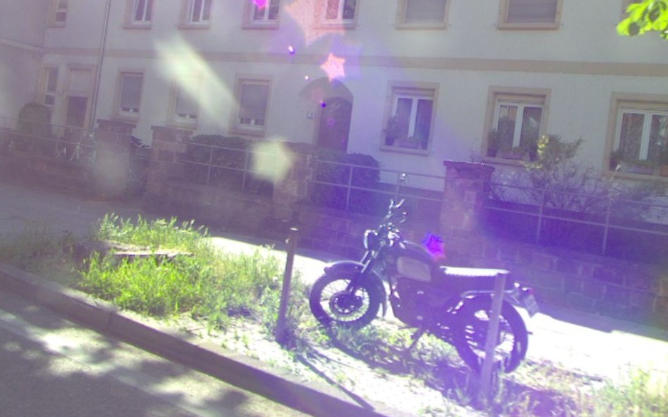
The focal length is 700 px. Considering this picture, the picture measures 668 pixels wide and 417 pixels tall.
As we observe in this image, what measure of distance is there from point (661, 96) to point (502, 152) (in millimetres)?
3547

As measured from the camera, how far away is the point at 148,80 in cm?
2271

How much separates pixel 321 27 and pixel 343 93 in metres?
1.82

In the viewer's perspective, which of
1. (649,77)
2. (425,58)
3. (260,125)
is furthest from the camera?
(260,125)

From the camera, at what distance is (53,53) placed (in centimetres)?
2577

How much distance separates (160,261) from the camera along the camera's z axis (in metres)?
7.08

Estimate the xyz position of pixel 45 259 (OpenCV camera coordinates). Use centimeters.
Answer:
(-294, 49, 728)

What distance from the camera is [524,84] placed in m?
15.4

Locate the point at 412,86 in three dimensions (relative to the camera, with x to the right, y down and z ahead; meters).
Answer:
(1.94, -2.90, 16.99)

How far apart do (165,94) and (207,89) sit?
185 centimetres

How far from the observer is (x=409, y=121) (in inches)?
692

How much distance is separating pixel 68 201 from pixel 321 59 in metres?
7.74

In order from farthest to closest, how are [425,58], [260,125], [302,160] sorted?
[260,125], [425,58], [302,160]

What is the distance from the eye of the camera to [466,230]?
964cm

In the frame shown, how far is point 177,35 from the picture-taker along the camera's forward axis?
21962 mm

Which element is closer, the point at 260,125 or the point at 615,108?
the point at 615,108

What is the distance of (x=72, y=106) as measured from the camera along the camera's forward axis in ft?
82.3

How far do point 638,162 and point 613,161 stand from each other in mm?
504

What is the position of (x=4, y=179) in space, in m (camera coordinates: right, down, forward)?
(-7.49, -0.64, 16.15)

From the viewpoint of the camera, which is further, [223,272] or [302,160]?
[302,160]

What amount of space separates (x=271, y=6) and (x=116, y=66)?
21.4 feet

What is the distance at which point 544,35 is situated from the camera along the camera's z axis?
15.1m

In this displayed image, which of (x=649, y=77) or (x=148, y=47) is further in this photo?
(x=148, y=47)
